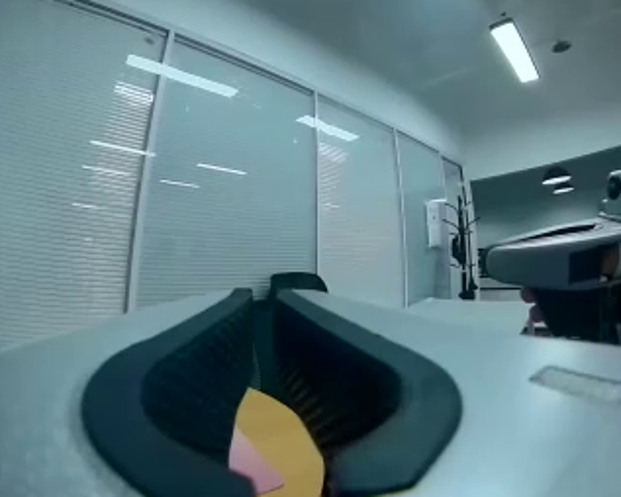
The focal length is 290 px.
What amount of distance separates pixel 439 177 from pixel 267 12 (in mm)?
2732

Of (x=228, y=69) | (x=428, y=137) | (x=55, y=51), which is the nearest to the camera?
(x=55, y=51)

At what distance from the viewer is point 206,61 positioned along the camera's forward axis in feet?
4.339

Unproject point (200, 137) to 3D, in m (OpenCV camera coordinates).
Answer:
(-0.552, -0.541, 1.344)

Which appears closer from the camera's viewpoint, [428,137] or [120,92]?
[120,92]

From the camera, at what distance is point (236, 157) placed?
4.916 ft

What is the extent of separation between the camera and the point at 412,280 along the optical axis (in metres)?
2.851

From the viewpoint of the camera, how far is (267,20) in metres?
1.613

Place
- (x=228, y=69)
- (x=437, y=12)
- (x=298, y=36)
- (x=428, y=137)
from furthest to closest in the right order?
(x=428, y=137), (x=437, y=12), (x=298, y=36), (x=228, y=69)

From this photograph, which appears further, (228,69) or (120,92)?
(228,69)

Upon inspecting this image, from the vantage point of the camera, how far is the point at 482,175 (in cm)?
410.8

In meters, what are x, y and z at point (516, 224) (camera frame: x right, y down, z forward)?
(3.101, -0.189, 4.213)

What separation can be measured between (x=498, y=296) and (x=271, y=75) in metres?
4.128

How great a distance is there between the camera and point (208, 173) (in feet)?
4.564

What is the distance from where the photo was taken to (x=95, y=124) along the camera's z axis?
0.968m

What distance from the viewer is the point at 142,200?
1.156 meters

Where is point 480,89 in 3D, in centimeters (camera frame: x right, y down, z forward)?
(251.7, -205.5, 357.0)

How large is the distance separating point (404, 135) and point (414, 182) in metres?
0.492

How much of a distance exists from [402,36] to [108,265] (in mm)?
3289

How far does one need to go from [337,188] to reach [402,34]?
197.8 cm

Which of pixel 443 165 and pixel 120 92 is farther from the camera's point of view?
pixel 443 165

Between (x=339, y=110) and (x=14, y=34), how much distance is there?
2138 millimetres

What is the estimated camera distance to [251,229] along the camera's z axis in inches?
62.92
